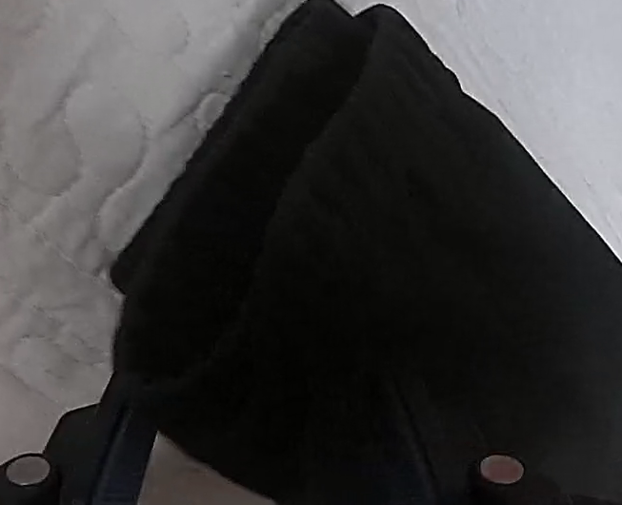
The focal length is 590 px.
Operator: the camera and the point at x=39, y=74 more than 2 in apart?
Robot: Yes
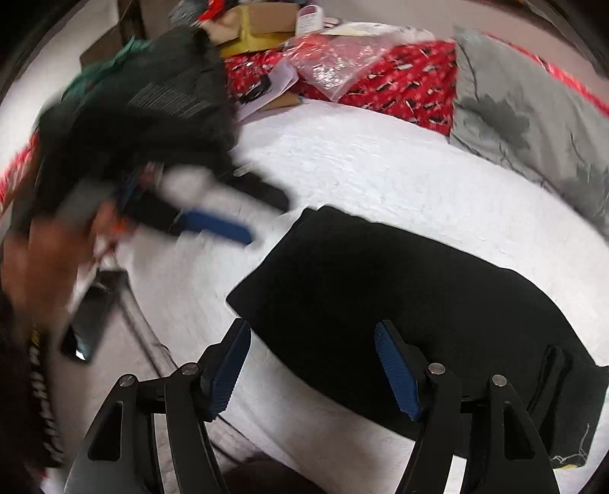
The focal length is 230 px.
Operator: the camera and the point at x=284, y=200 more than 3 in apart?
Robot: Yes
